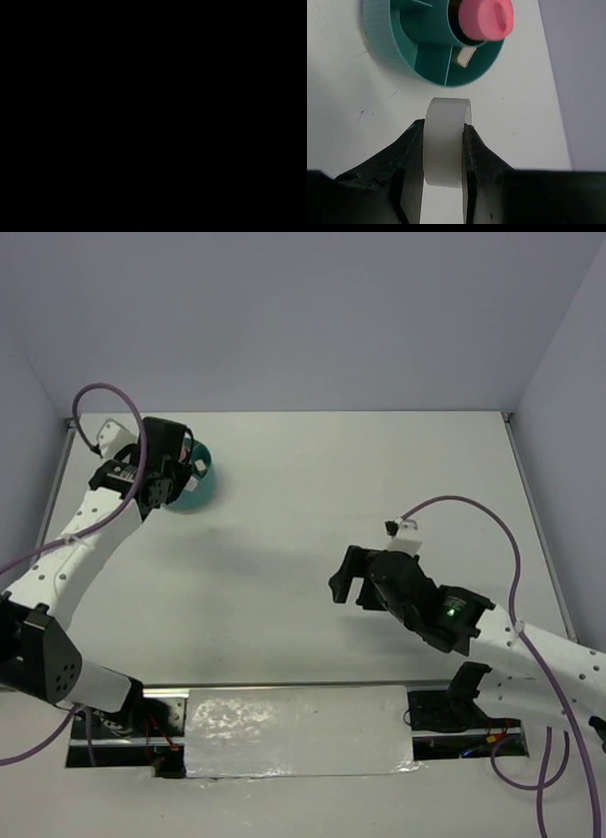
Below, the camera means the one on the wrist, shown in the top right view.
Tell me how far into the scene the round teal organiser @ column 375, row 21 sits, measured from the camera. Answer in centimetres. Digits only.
24.7
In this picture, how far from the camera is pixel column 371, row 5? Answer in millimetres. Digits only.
252
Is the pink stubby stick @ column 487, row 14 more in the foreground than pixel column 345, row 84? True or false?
true
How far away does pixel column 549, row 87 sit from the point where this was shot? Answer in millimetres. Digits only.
554
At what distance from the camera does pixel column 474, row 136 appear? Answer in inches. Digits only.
4.8
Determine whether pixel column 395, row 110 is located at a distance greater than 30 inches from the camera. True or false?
false
